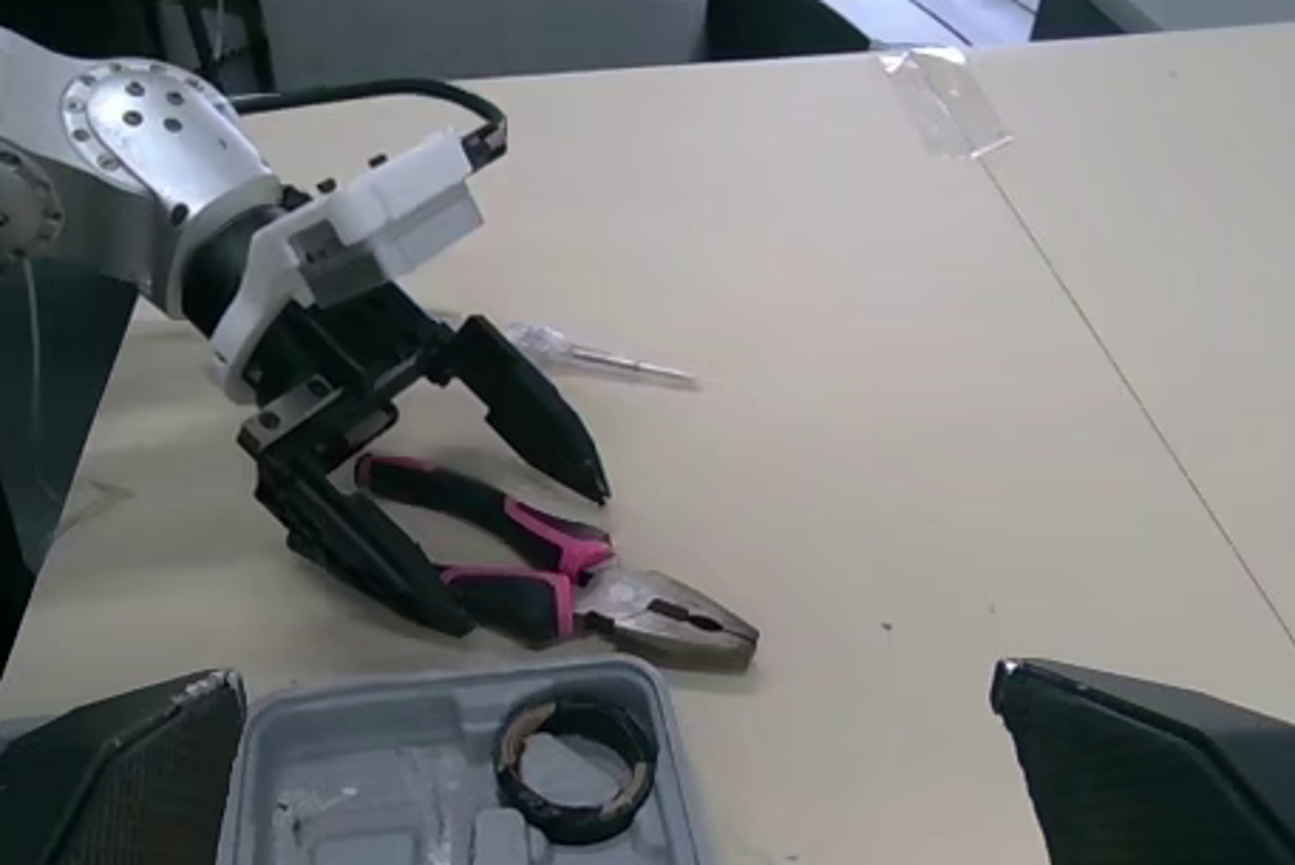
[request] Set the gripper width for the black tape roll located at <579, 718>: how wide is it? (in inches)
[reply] 1.6 inches.
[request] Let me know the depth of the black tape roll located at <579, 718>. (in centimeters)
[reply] 31.3 centimeters.
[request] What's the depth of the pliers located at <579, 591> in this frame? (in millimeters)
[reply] 346 millimeters.
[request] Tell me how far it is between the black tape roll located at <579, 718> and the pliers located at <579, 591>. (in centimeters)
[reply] 4.9 centimeters.
